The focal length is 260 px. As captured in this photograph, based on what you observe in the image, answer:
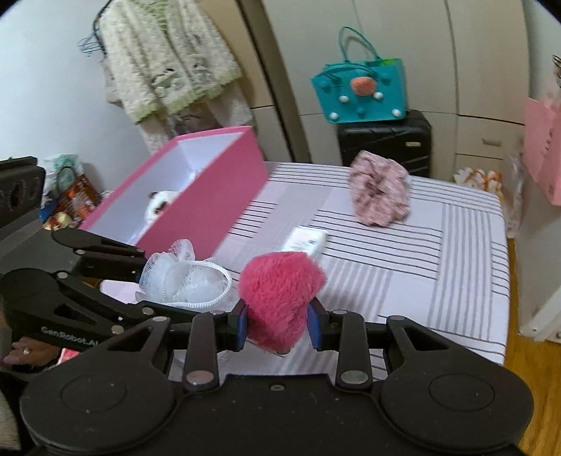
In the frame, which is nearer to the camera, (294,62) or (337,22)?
(337,22)

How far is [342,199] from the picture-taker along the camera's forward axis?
1.249 feet

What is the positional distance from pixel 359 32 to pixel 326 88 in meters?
0.29

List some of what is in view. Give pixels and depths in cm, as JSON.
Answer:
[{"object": "fluffy pink pom", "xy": [280, 291], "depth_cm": 12.7}, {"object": "pink box", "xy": [207, 195], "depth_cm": 34.7}, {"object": "fuzzy cardigan", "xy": [165, 59], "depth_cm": 78.1}]

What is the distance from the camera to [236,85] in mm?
1137

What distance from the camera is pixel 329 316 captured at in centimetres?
10.7

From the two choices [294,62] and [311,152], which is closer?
[294,62]

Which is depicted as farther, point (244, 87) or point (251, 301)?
point (244, 87)

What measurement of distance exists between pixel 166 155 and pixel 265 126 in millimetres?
971

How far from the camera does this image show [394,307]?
0.24 meters

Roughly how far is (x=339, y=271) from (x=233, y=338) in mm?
216

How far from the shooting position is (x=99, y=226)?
385 millimetres

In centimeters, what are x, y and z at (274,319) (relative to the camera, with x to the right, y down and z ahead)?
(-0.1, 3.8, 12.6)

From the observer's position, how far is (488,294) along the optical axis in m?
0.21

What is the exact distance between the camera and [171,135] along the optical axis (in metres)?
1.04

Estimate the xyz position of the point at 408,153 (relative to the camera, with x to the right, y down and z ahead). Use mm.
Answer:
(464, -314, 797)

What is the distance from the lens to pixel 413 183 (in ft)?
1.19

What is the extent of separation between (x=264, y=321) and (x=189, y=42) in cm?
123.7
